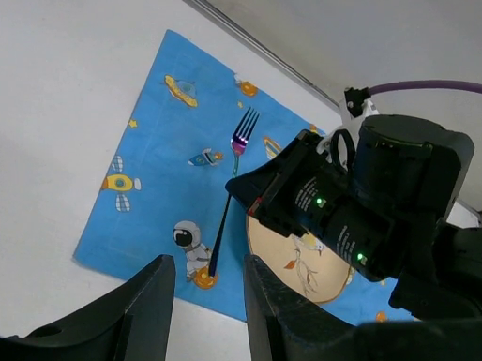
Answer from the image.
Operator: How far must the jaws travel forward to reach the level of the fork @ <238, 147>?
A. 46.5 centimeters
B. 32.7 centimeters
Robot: B.
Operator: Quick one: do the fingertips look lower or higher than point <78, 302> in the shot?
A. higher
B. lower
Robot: A.
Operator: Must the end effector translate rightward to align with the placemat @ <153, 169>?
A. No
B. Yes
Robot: A.
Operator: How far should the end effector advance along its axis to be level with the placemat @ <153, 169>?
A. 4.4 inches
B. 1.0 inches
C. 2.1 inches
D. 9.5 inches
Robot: D.
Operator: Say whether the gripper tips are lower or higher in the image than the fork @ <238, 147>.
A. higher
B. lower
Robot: B.
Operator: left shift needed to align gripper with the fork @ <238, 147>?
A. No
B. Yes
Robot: A.
